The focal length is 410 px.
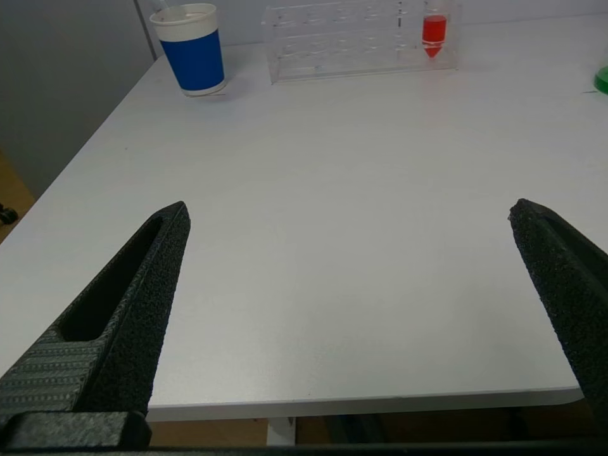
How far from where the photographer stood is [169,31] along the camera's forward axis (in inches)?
18.81

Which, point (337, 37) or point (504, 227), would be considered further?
point (337, 37)

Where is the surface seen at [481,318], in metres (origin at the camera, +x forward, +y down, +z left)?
(0.240, 0.055, -0.107)

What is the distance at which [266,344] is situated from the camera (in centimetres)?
24.8

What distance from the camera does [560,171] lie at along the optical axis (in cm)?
33.1

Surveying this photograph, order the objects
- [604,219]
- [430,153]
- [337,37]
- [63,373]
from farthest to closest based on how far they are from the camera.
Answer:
[337,37] → [430,153] → [604,219] → [63,373]

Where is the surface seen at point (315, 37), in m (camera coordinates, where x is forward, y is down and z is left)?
(0.594, -0.278, -0.017)

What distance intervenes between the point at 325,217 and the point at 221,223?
8.4cm

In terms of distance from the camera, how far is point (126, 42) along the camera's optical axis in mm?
745

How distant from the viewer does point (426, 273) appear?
27.1 centimetres

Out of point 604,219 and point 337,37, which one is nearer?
point 604,219

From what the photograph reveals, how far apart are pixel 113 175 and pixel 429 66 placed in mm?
397

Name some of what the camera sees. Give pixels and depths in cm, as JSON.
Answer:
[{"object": "table", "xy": [327, 209], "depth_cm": 33.1}]

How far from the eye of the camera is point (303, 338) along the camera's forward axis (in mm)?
247

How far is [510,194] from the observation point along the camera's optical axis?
31.8cm

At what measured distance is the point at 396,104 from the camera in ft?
1.475

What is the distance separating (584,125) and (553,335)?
254 millimetres

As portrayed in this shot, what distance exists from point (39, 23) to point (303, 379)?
81.7 centimetres
